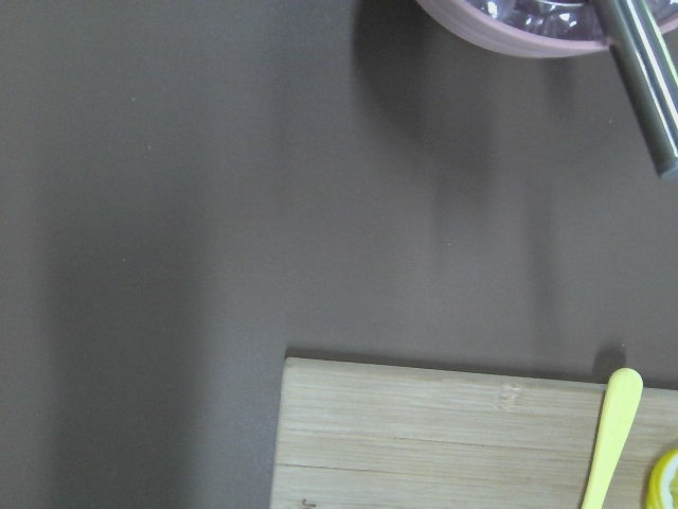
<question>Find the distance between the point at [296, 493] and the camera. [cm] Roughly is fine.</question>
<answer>Around 32 centimetres.</answer>
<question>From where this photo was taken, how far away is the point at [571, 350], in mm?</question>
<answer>Around 328 millimetres.</answer>
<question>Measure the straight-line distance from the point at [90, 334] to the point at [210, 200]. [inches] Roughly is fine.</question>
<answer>Around 4 inches.</answer>
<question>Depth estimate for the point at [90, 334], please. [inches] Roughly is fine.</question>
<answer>Around 12 inches.</answer>
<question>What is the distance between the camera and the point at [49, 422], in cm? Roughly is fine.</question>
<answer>Around 31 centimetres.</answer>
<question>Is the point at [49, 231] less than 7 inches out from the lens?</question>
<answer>No.</answer>
